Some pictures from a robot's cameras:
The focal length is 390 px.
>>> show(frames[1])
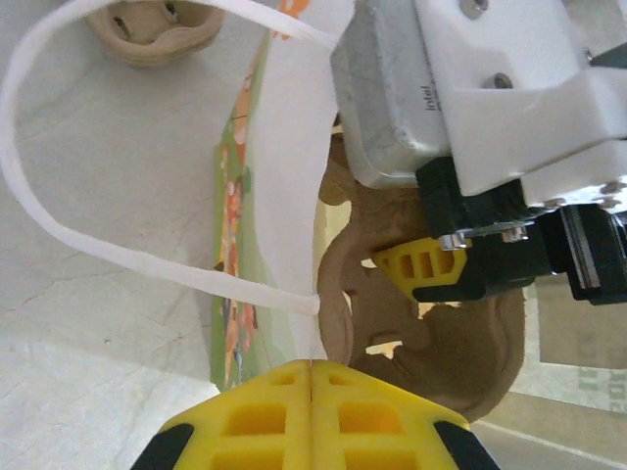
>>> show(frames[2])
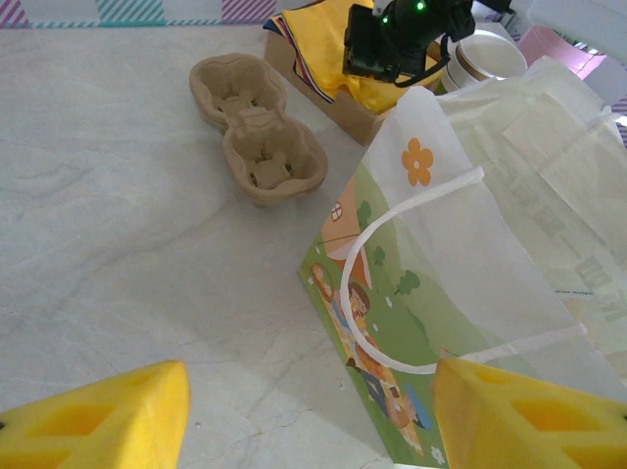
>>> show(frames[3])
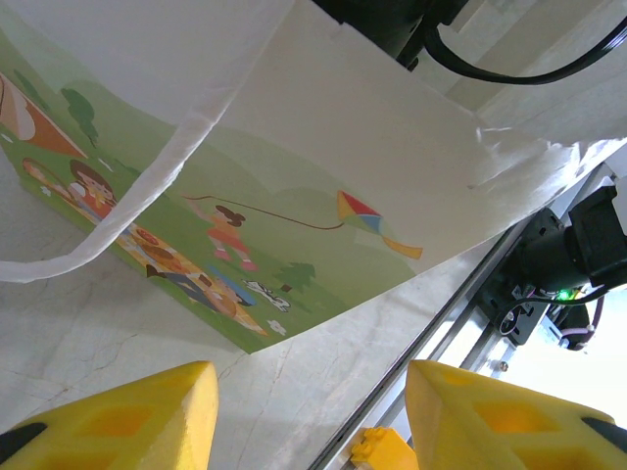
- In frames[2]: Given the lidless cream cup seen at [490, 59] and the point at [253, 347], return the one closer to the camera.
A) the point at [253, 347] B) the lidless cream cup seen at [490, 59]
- A) the point at [253, 347]
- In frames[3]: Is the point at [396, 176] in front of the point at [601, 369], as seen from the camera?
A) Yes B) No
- A) Yes
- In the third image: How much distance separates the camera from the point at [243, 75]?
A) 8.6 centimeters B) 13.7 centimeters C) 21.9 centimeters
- A) 8.6 centimeters
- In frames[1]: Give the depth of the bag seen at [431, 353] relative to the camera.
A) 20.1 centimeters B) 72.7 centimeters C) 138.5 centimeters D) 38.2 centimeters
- A) 20.1 centimeters
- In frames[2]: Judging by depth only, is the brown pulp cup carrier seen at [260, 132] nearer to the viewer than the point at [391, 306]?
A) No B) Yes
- A) No
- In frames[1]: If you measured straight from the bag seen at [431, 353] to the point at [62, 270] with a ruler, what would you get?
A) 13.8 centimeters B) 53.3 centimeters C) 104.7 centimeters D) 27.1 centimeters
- D) 27.1 centimeters
